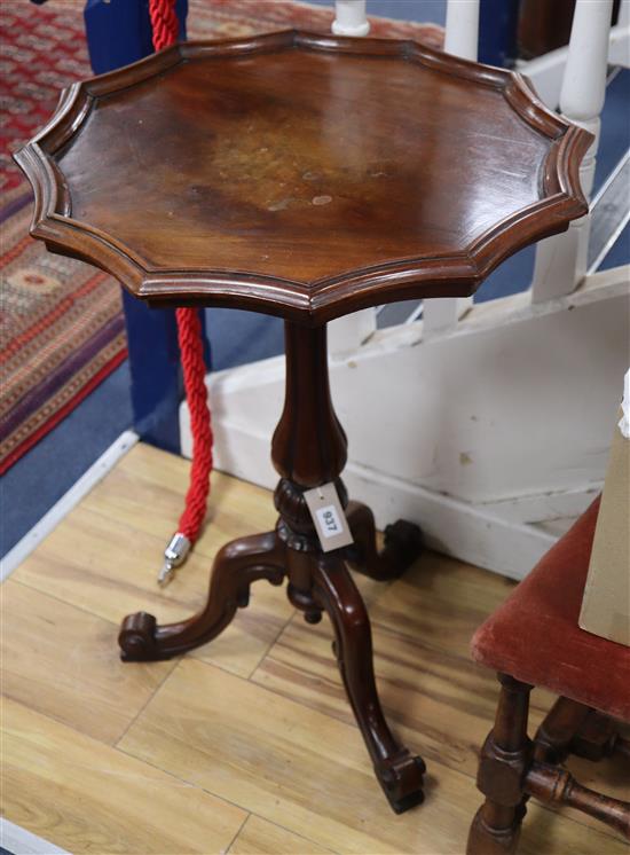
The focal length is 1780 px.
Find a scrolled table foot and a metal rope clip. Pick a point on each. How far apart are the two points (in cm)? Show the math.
Scrolled table foot: at (392, 549), depth ≈ 228.8 cm
Metal rope clip: at (173, 557), depth ≈ 231.7 cm
Gap across the image ≈ 28.3 cm
Depth gap = 231.7 - 228.8 = 2.9 cm
Straight-line distance = √(gap across the image² + depth gap²) = √(28.3² + 2.9²) = 28.4 cm
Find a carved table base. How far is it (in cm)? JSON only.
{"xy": [308, 564], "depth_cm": 206.0}
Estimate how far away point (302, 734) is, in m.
2.12
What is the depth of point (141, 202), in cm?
171.3
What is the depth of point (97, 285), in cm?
285.5
